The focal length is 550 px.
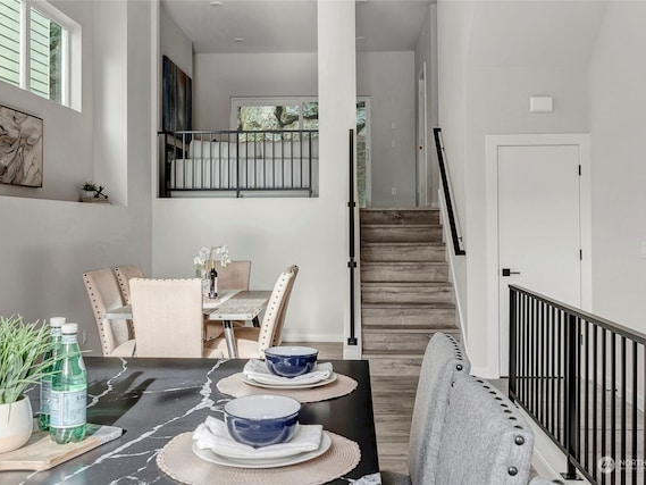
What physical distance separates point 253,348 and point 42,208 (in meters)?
2.02

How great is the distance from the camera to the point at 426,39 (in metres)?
7.72

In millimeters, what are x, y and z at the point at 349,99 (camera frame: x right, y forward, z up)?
(298, 6256, 1632)

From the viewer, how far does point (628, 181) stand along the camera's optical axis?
419 centimetres

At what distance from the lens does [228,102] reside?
369 inches

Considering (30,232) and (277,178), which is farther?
(277,178)

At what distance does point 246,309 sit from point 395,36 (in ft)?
20.8

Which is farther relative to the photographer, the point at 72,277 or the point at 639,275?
the point at 72,277

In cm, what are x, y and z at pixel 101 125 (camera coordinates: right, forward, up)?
(-231, 569, 122)

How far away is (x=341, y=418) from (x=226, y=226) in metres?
5.23

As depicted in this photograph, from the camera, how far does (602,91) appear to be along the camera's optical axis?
456 centimetres

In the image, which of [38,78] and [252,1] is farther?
[252,1]

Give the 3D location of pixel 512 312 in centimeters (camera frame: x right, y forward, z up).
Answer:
(135, 391, -50)

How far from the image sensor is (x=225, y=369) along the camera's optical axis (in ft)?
6.04

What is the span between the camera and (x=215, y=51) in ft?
30.0

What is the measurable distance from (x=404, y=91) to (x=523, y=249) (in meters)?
5.07

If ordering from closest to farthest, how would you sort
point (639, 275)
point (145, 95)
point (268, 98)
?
1. point (639, 275)
2. point (145, 95)
3. point (268, 98)

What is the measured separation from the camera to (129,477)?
1.02m

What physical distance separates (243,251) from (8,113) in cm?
288

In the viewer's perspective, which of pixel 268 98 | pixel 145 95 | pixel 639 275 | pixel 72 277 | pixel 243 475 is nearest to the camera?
pixel 243 475

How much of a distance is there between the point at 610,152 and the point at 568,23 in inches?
43.5

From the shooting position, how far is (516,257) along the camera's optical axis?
194 inches

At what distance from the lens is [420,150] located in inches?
336
